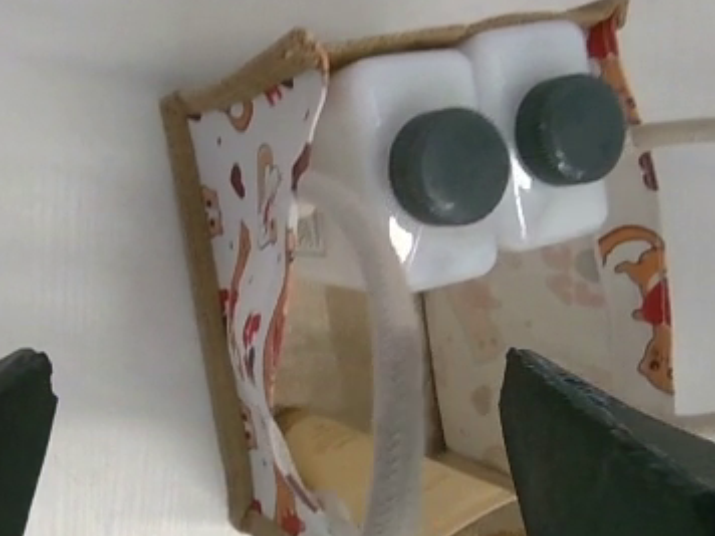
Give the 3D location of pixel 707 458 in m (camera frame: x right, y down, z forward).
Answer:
(0.041, 0.022, 0.096)

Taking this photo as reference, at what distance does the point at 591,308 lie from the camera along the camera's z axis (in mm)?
356

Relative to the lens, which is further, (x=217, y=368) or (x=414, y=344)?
(x=217, y=368)

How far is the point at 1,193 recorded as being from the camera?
0.339 metres

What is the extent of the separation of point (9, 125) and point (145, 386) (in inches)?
5.40

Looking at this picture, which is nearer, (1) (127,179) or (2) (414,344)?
(2) (414,344)

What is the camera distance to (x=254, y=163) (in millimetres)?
323

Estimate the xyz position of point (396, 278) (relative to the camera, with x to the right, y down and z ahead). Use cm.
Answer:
(0.8, 0.2, 17.7)

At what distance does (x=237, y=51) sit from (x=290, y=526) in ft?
0.749

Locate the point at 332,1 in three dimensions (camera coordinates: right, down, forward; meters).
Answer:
(-0.014, -0.139, 0.409)

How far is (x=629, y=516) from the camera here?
0.318 ft

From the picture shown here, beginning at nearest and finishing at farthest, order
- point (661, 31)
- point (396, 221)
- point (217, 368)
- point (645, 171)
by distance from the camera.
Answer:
point (396, 221), point (645, 171), point (217, 368), point (661, 31)

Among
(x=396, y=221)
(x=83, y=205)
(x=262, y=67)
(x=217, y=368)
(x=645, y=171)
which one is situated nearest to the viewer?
(x=396, y=221)

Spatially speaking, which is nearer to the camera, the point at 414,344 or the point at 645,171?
the point at 414,344

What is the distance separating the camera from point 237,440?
0.389m

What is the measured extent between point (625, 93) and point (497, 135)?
8.7 centimetres

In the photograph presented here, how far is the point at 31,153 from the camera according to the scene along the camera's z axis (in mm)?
344

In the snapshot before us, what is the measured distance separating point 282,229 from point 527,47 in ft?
0.333

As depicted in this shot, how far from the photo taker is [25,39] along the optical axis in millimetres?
340

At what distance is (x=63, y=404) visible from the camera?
1.167ft

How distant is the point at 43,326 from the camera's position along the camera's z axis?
350 millimetres

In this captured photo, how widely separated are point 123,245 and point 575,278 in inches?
8.15

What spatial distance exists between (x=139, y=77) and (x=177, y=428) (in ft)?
0.561
